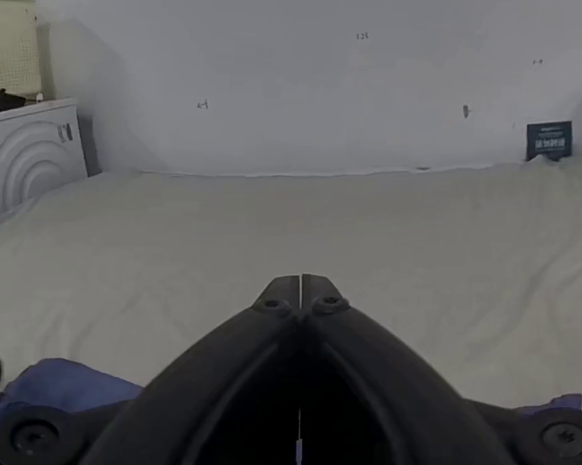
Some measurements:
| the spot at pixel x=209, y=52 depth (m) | 1.3 |
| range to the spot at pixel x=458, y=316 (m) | 0.5 |
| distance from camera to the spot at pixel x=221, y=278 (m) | 0.7 |
